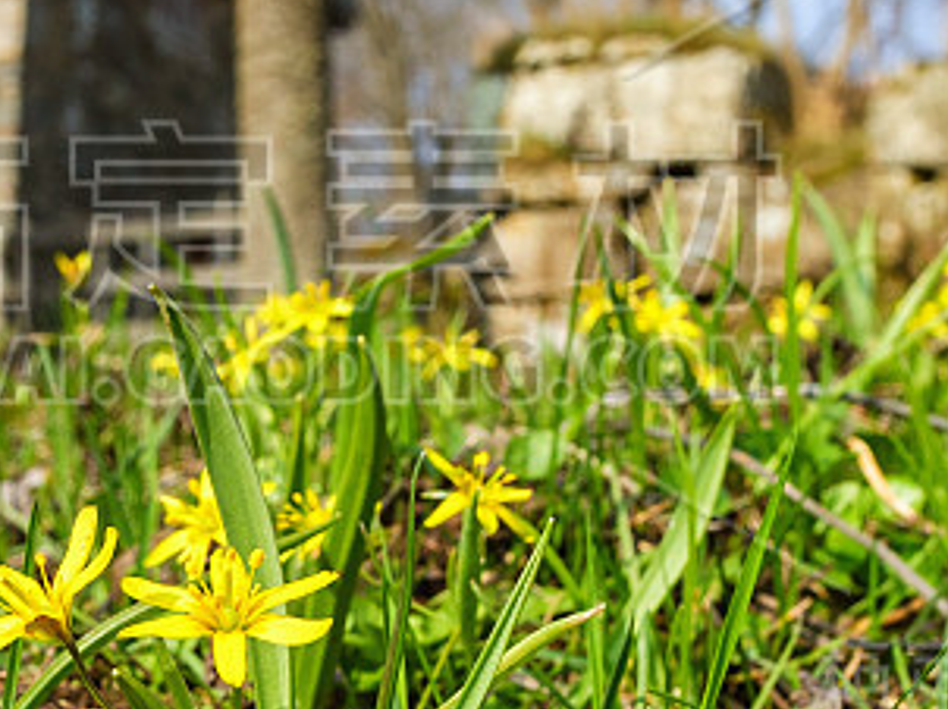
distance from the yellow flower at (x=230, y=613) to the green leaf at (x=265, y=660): 1.9 centimeters
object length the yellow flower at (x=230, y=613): 2.8 centimeters
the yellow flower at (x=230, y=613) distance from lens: 25.0 centimeters
